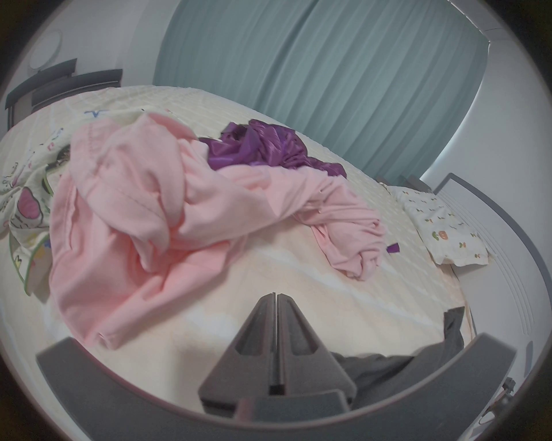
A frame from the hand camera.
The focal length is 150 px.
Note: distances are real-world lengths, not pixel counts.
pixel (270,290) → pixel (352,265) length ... 10 cm
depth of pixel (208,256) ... 9 cm
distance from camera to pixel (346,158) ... 116 cm
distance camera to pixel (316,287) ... 14 cm
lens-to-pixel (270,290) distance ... 12 cm
